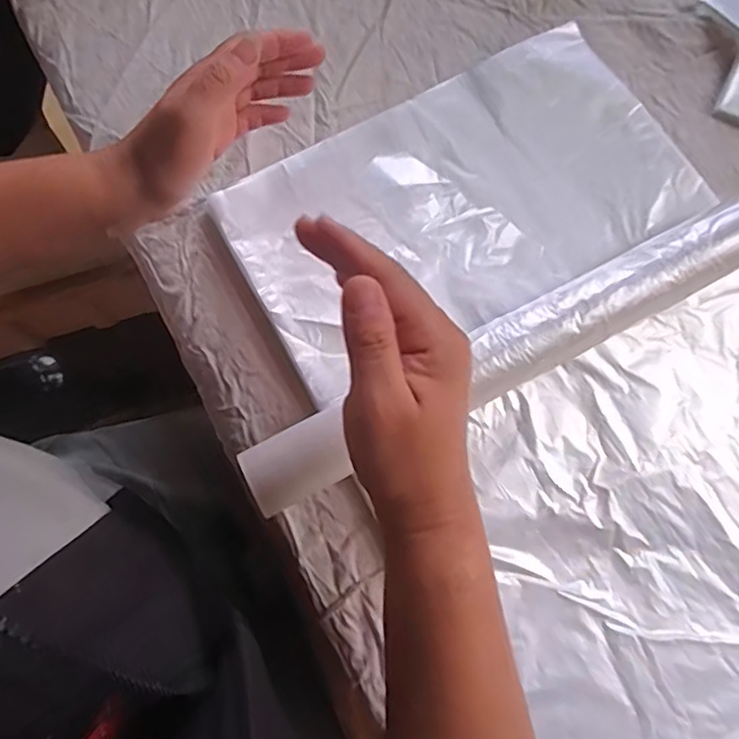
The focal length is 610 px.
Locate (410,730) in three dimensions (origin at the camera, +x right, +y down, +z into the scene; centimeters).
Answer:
(1.3, 14.1, 26.2)

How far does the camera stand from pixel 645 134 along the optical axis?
0.447 m

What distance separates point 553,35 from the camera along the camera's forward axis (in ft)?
1.493

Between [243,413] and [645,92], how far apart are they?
1.253 ft

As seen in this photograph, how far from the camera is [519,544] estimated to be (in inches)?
15.31

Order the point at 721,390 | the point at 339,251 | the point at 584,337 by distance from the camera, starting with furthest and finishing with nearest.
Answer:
the point at 721,390 > the point at 584,337 > the point at 339,251

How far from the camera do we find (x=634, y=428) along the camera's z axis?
1.345 feet

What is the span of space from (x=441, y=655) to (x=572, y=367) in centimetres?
21.7

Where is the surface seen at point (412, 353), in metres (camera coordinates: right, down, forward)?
(0.015, -0.008, 0.251)

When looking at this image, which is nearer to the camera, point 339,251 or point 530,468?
point 339,251

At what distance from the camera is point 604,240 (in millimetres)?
429

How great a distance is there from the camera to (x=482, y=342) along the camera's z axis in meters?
0.370

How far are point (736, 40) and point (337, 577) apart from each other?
49.0 centimetres

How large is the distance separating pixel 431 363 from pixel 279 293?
0.567 feet

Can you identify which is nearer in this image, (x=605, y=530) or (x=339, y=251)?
(x=339, y=251)

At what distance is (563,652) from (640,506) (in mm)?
96

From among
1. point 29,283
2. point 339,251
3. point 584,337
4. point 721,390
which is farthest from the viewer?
point 29,283

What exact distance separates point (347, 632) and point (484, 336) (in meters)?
0.192

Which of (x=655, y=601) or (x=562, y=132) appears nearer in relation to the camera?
(x=655, y=601)

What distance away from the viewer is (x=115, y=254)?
74.9 centimetres

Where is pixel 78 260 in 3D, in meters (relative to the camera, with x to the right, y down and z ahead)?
(-0.377, -0.143, 0.736)

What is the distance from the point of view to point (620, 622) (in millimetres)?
390

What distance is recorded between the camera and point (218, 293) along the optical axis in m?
0.401
